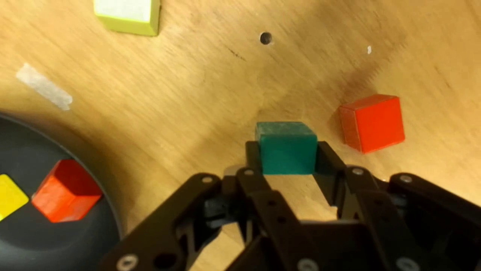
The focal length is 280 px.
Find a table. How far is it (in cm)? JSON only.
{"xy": [180, 94], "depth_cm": 21.7}
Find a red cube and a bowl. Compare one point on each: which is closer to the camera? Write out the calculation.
Red cube: at (68, 192), depth: about 18.1 cm
Bowl: at (56, 244), depth: about 22.8 cm
Depths: 18.1 < 22.8
Closer to the camera: red cube
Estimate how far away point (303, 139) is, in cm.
15.6
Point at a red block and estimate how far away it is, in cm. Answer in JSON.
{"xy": [377, 125], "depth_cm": 20.5}
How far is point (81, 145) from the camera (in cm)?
20.0
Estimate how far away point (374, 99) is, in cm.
21.8
